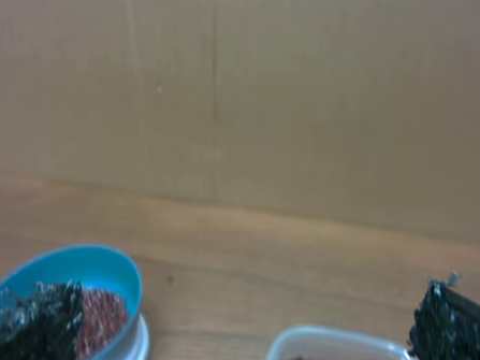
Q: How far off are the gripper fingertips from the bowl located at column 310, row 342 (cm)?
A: 32.9 cm.
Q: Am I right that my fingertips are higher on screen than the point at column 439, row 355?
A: Yes.
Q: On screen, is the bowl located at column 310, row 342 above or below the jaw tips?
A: Below.
